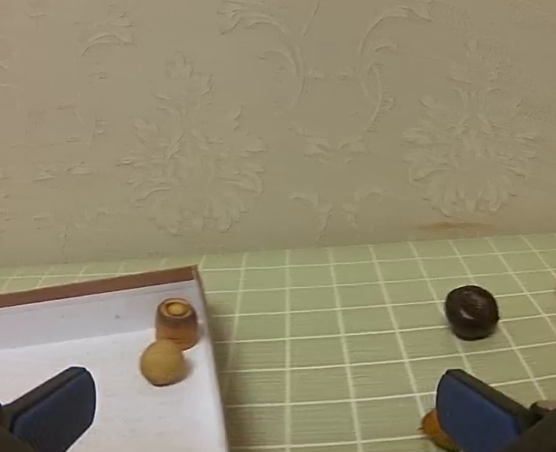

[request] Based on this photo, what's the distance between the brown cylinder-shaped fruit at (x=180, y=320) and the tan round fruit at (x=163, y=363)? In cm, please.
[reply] 3.9 centimeters
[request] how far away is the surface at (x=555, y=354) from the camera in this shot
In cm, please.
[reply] 31.1 centimeters
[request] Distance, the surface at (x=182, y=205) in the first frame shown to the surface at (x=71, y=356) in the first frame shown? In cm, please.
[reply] 20.3 centimeters
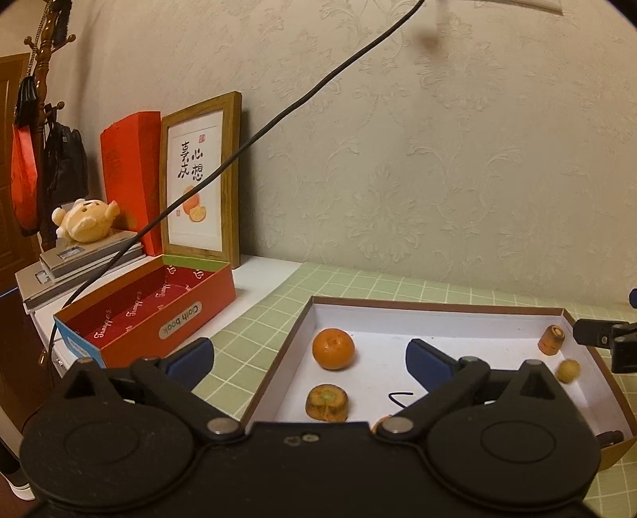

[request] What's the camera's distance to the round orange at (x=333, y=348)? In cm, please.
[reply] 28.8 centimeters
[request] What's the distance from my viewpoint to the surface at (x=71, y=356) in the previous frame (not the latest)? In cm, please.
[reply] 35.1 centimeters
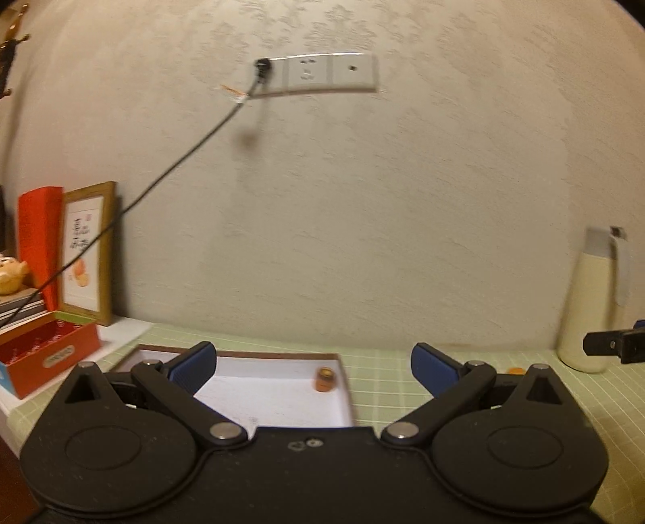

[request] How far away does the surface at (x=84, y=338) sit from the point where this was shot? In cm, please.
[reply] 43.9 centimeters
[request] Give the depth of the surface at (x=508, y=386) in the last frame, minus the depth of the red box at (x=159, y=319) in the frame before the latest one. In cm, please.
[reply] -23.3 centimeters
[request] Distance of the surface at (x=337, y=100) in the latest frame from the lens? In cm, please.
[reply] 50.5 centimeters
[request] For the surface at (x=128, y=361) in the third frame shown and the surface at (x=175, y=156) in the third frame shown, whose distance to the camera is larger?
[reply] the surface at (x=175, y=156) in the third frame shown
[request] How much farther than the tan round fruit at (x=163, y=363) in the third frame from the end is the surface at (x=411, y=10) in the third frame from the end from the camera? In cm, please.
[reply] 12.9 centimeters
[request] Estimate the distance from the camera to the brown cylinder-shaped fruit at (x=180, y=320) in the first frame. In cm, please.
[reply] 34.5 centimeters
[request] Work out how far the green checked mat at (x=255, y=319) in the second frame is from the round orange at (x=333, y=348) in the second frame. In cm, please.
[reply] 14.9 centimeters
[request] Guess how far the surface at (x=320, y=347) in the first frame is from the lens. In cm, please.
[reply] 35.0 centimeters
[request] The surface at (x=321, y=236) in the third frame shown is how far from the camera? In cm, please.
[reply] 56.2 centimeters
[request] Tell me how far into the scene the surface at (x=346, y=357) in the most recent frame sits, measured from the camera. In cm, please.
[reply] 52.3 centimeters
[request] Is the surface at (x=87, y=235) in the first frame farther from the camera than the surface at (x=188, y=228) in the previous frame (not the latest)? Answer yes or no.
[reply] no
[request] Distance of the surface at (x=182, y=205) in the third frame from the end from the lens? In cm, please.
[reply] 50.9 centimeters
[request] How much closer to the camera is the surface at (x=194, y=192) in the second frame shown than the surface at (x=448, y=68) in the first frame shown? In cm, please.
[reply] 13.7 centimeters
